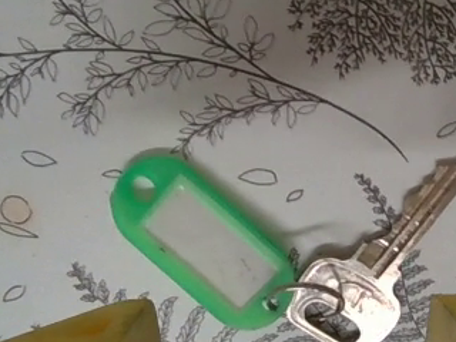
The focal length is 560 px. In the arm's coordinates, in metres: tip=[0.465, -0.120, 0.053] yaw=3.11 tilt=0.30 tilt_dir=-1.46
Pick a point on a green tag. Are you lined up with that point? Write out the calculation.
Green tag: pixel (204, 247)
Where the gripper would land: (297, 241)
Gap right in the picture ≈ -0.021 m
Gap up in the picture ≈ -0.002 m
Picture right, in the arm's axes = (cos(yaw), sin(yaw)) = (cos(3.11), sin(3.11)) = (-1.000, 0.032)
Picture up, in the arm's axes = (-sin(yaw), cos(yaw)) = (-0.032, -1.000)
Move = gap right × picture right + gap up × picture up = -0.021 × (-1.000, 0.032) + (-0.002) × (-0.032, -1.000) = (0.021, 0.001) m
New position = tip + move = (0.465, -0.120) + (0.021, 0.001) = (0.486, -0.119) m
Length of the move = √(0.021² + 0.001²) = 0.021 m
Lined up (within 0.02 m)? 0.021 ≥ 0.02, so no
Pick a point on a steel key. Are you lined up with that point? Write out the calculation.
Steel key: pixel (385, 261)
Where the gripper would land: (297, 241)
Gap right in the picture ≈ 0.021 m
Gap up in the picture ≈ -0.004 m
Picture right, in the arm's axes = (cos(yaw), sin(yaw)) = (cos(3.11), sin(3.11)) = (-1.000, 0.032)
Picture up, in the arm's axes = (-sin(yaw), cos(yaw)) = (-0.032, -1.000)
Move = gap right × picture right + gap up × picture up = 0.021 × (-1.000, 0.032) + (-0.004) × (-0.032, -1.000) = (-0.021, 0.005) m
New position = tip + move = (0.465, -0.120) + (-0.021, 0.005) = (0.444, -0.115) m
Length of the move = √((-0.021)² + 0.005²) = 0.022 m
Lined up (within 0.02 m)? 0.022 ≥ 0.02, so no
